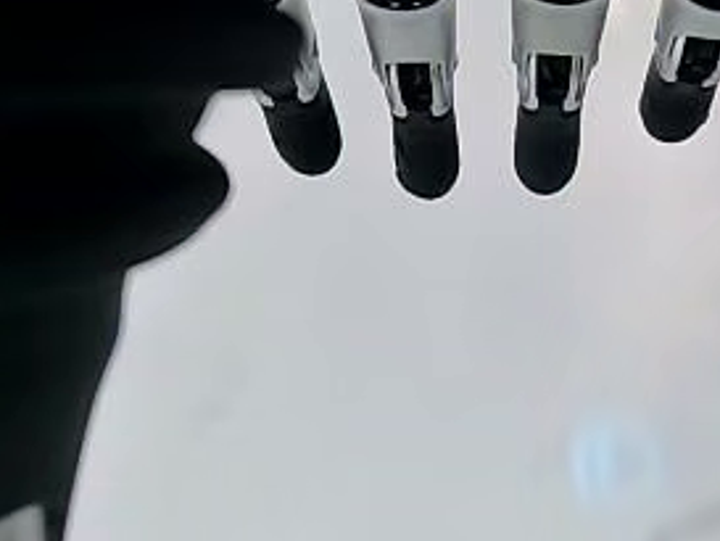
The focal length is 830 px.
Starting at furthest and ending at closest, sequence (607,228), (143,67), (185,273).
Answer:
(185,273) → (607,228) → (143,67)

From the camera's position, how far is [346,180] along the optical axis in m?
0.570

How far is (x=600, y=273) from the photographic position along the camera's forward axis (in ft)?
1.615

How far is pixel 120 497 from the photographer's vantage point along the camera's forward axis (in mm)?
645

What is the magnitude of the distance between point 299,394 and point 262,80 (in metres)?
0.521

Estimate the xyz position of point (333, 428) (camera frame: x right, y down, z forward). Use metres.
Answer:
(-0.017, 0.109, 0.570)

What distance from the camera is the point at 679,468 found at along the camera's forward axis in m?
0.468

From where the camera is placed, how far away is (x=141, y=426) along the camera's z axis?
63.8 cm

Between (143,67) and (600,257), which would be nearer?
(143,67)

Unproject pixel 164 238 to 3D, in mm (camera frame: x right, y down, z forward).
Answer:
(-15, -2, 69)

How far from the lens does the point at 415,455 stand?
54.3 cm

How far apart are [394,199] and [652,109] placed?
1.257ft

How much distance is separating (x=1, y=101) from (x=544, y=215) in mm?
477

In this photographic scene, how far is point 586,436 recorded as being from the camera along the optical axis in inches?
19.41

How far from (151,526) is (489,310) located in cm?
30.4

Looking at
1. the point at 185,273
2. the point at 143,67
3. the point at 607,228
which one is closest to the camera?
the point at 143,67

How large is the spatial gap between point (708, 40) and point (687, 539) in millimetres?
402

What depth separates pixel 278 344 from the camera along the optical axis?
590 millimetres

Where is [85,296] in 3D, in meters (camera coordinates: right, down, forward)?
(-0.020, 0.002, 0.065)

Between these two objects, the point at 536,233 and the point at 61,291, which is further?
the point at 536,233

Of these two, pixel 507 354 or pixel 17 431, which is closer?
pixel 17 431

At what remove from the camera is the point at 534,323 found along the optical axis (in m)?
0.509

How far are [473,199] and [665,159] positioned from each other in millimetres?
123
